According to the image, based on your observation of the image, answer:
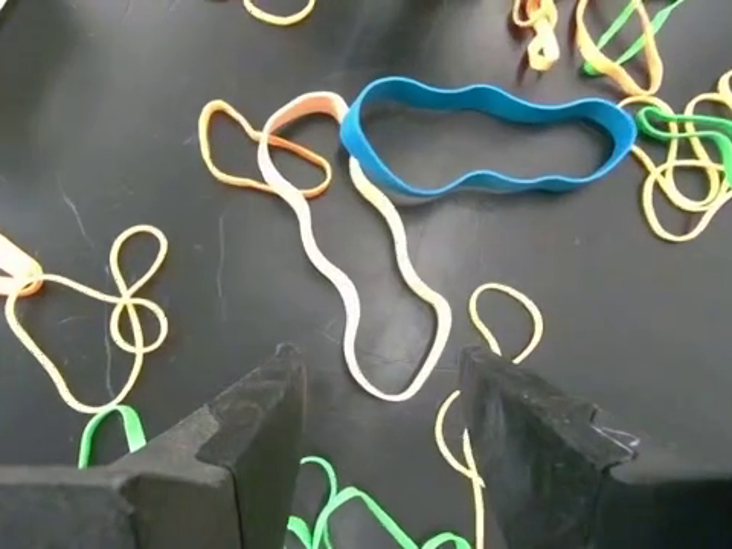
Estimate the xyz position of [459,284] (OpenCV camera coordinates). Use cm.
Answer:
(4.6, 0.5, 24.7)

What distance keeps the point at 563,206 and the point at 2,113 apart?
11.36 inches

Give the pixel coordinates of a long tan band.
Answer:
[359, 275]

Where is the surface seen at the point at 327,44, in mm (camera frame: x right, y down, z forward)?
(-21, -123, 265)

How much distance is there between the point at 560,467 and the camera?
6.4 centimetres

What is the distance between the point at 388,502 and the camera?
0.222 meters

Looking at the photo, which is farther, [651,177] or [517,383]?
[651,177]

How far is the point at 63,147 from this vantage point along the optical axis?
23.6cm

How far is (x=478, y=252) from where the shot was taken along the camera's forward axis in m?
0.252

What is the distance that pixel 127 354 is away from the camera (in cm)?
22.0

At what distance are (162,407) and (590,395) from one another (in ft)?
0.665

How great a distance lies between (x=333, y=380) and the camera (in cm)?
23.0

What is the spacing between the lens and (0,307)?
21.7 centimetres

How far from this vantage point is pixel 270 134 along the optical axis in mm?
242

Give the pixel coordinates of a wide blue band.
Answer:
(488, 130)

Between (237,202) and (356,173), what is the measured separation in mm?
60

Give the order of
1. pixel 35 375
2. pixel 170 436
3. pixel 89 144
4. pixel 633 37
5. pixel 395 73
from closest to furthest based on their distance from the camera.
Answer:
pixel 170 436 → pixel 35 375 → pixel 89 144 → pixel 395 73 → pixel 633 37

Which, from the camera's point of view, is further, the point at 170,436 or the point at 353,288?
the point at 353,288

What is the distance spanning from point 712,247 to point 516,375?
0.241m
